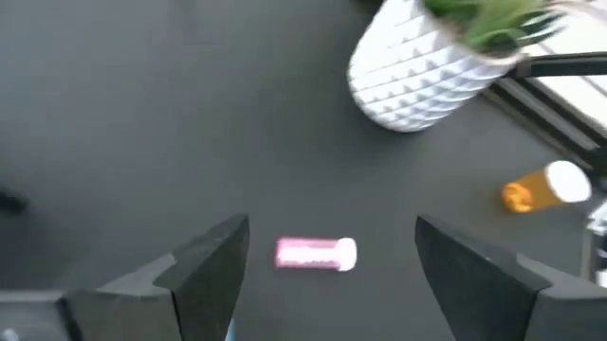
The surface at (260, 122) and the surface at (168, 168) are 9.6 cm apart.
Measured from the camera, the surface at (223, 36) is 32.9 cm away.
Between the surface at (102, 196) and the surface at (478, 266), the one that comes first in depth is the surface at (478, 266).
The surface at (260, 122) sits 30.6 cm from the camera.
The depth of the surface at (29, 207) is 22.1 cm.
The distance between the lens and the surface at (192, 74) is 30.2 cm.
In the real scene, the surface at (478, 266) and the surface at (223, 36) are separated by 33.4 cm, point to point.
